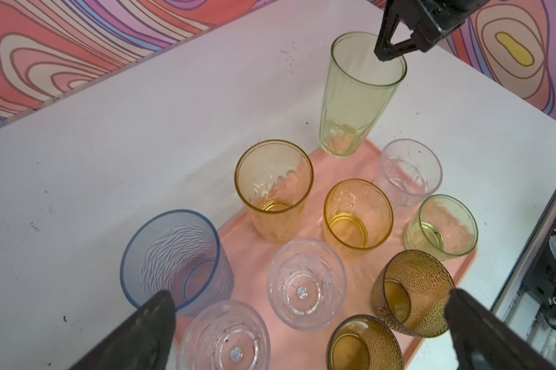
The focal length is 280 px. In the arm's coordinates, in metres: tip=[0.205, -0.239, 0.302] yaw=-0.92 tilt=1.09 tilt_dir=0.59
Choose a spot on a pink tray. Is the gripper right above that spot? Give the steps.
Pink tray: at (297, 348)
Going straight down, the gripper lands at: (285, 344)
Offset right in the picture ~ 0.015 m
Offset up in the picture ~ -0.004 m
Picture right, in the arm's axes = (cos(yaw), sin(yaw)) = (cos(-0.92), sin(-0.92)) = (0.606, -0.796)
Picture up, in the arm's axes = (-sin(yaw), cos(yaw)) = (0.796, 0.606)
Move = offset right * picture right + offset up * picture up = 0.015 * (0.606, -0.796) + (-0.004) * (0.796, 0.606) = (0.006, -0.014) m
Target = tip + move = (0.205, -0.239) + (0.006, -0.014) = (0.211, -0.253) m
Length of the move = sqrt(0.006**2 + (-0.014)**2) = 0.015 m
Lined up (within 0.02 m)? 0.015 < 0.02, so yes
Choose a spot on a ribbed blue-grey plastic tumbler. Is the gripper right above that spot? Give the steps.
Ribbed blue-grey plastic tumbler: at (175, 237)
Going straight down, the gripper lands at: (285, 344)
Offset right in the picture ~ -0.122 m
Offset up in the picture ~ 0.085 m
Picture right, in the arm's axes = (cos(yaw), sin(yaw)) = (cos(-0.92), sin(-0.92)) = (0.606, -0.796)
Picture up, in the arm's axes = (-sin(yaw), cos(yaw)) = (0.796, 0.606)
Move = offset right * picture right + offset up * picture up = -0.122 * (0.606, -0.796) + 0.085 * (0.796, 0.606) = (-0.006, 0.149) m
Target = tip + move = (0.205, -0.239) + (-0.006, 0.149) = (0.199, -0.090) m
Length of the move = sqrt((-0.006)**2 + 0.149**2) = 0.149 m
Lined up (within 0.02 m)? 0.149 >= 0.02, so no
